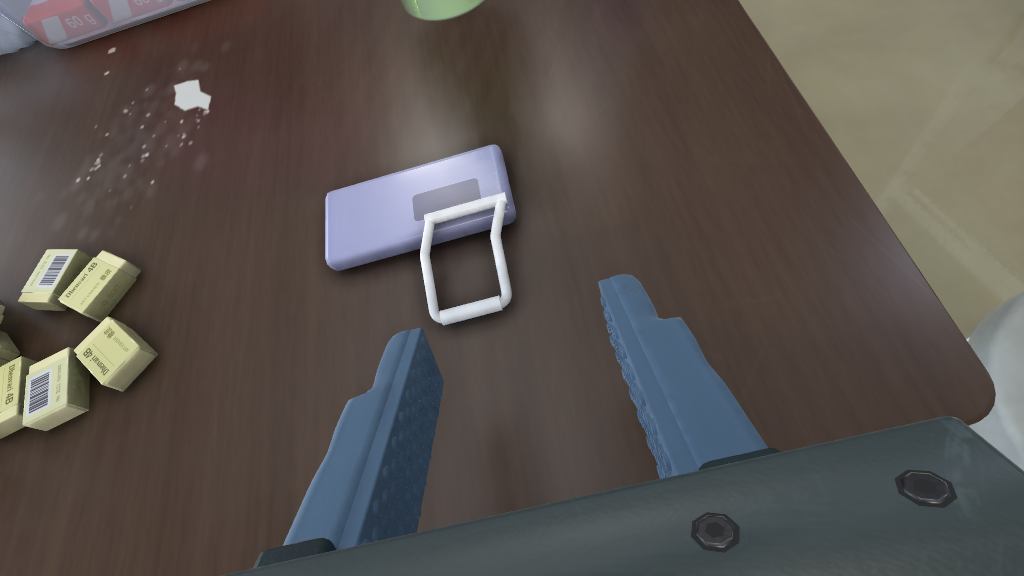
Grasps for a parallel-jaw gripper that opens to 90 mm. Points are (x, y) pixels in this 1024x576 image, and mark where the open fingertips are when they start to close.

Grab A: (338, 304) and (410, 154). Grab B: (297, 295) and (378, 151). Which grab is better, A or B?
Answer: A

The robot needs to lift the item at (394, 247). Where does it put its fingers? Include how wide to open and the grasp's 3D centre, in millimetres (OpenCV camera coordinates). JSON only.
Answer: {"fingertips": [[460, 130], [466, 278]], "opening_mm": 85, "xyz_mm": [-22, -41, 242]}

